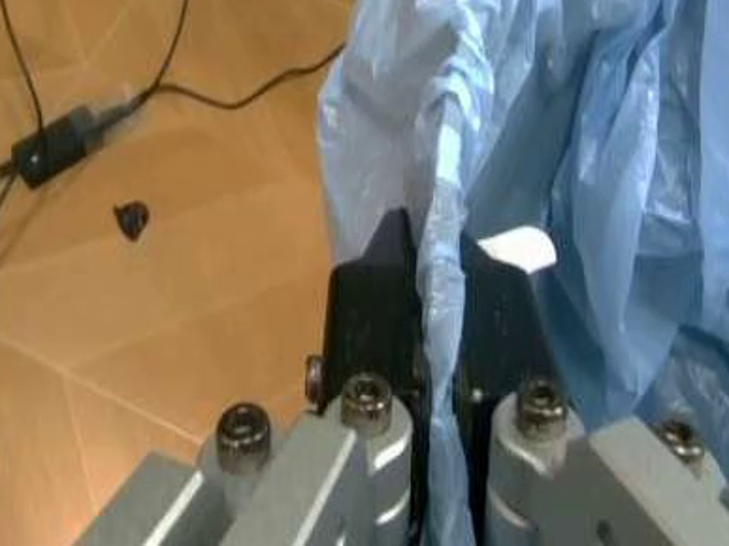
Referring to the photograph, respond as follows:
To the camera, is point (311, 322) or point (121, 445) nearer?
point (121, 445)

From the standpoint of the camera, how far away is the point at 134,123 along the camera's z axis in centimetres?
102.5

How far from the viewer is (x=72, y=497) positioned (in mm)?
770

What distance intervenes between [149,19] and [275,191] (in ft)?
1.195

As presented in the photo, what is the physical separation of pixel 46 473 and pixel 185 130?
1.551 ft

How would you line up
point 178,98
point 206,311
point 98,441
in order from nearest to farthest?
1. point 98,441
2. point 206,311
3. point 178,98

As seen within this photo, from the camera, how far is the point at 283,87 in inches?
45.31

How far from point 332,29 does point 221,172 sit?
375 millimetres

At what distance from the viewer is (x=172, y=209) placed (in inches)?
38.45

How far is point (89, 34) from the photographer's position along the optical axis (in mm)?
1078

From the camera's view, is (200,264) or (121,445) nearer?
(121,445)

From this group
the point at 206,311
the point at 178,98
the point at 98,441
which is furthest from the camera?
the point at 178,98

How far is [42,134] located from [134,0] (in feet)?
1.033

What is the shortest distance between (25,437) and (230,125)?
1.650 feet

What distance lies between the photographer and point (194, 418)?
0.852m

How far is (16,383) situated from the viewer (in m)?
0.806

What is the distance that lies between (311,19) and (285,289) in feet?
1.624

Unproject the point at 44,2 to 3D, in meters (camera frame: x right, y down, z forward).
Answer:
(-0.574, -0.364, 1.079)

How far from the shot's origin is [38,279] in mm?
871

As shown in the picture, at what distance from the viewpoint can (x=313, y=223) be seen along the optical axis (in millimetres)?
1034

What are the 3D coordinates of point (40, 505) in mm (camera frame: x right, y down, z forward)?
(-400, 215, 756)

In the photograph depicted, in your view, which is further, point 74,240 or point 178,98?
point 178,98

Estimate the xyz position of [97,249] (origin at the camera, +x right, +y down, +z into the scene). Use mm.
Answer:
(-401, -27, 913)
